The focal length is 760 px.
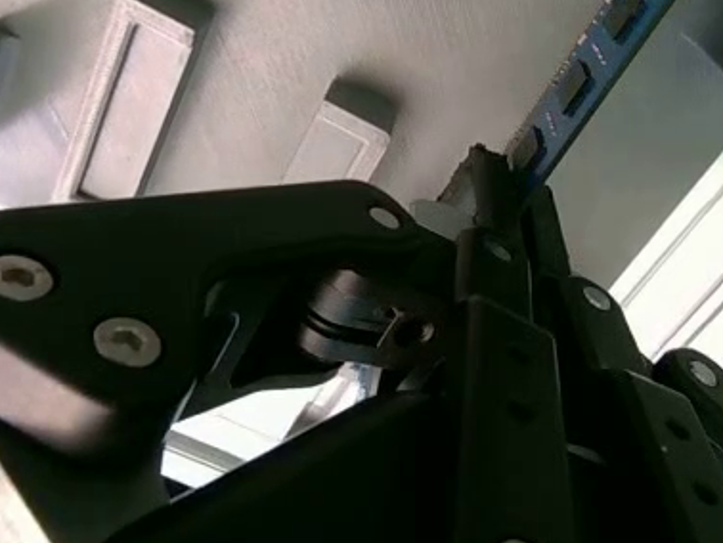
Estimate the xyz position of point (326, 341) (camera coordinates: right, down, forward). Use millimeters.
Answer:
(-5, 10, 112)

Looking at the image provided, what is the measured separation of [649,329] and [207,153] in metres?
0.131

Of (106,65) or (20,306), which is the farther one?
(106,65)

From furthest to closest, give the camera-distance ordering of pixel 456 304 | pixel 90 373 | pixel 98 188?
pixel 98 188
pixel 456 304
pixel 90 373

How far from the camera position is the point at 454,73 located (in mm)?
173

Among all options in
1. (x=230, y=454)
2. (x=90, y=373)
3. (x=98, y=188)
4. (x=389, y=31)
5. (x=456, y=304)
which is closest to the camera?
(x=90, y=373)

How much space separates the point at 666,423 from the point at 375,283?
4.3 centimetres

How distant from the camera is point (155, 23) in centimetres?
16.5

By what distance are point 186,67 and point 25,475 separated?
0.390ft

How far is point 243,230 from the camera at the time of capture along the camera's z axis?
10.1cm

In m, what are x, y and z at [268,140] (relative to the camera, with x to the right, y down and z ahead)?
(-0.022, -0.032, 0.188)

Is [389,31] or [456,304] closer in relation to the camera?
[456,304]

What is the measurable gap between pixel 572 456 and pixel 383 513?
3.1 centimetres

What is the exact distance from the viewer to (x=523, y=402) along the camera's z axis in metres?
0.086

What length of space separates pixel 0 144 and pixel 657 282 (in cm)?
17.6

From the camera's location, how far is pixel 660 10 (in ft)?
0.416

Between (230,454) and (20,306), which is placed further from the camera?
(230,454)

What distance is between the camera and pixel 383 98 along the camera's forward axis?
179mm

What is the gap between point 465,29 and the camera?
6.60 inches

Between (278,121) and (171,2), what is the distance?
3.5 cm

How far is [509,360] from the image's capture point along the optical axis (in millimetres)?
92

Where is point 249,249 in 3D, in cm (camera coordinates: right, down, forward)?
(-1.4, -0.3, 9.8)

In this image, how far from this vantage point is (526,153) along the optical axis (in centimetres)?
15.0
